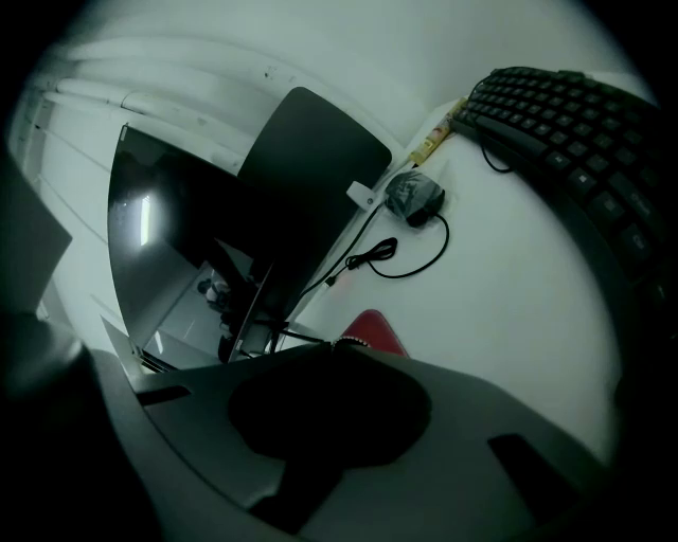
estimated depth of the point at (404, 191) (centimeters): 16.2
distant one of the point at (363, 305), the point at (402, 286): point at (363, 305)
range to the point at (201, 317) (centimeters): 25.6
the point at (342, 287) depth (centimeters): 27.0
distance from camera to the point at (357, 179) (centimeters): 29.5
